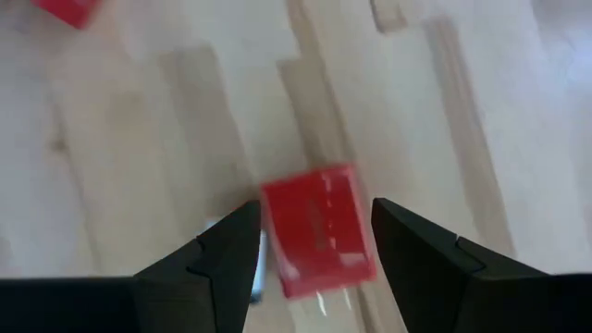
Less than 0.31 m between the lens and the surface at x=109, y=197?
Yes.
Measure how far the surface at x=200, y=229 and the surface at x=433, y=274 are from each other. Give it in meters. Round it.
0.12
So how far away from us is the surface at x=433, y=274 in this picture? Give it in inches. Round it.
3
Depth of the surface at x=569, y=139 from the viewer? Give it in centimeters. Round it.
17
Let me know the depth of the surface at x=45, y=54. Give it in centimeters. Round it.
15
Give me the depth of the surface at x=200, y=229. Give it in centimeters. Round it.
16
